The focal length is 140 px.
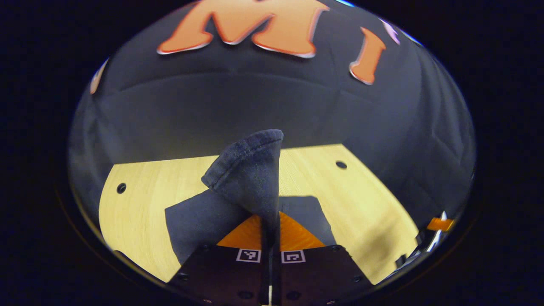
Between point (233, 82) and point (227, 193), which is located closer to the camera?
point (227, 193)

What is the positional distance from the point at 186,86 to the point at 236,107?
0.143 meters

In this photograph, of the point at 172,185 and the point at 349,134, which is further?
the point at 349,134

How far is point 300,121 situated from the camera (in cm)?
42.7

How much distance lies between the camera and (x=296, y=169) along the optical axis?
1.473 ft

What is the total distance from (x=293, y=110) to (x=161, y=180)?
1.479ft

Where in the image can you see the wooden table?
(140,199)

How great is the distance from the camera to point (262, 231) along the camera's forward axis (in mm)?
97

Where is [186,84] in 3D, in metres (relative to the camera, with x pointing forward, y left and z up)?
(0.220, 0.189, 0.179)

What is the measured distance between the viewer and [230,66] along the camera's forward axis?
0.229 metres

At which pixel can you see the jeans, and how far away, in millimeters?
[248, 178], 113 millimeters

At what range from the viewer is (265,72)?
0.267 metres

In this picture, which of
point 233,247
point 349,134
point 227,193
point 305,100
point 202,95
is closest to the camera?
point 233,247

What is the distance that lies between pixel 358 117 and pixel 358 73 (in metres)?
0.224

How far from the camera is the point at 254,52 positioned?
21.9 centimetres

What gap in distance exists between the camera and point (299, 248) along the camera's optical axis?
0.070m

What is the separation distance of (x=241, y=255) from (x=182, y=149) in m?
0.393

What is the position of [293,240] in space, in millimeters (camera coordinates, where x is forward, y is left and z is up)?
(82, -16, -72)

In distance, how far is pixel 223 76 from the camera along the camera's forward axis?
0.801ft
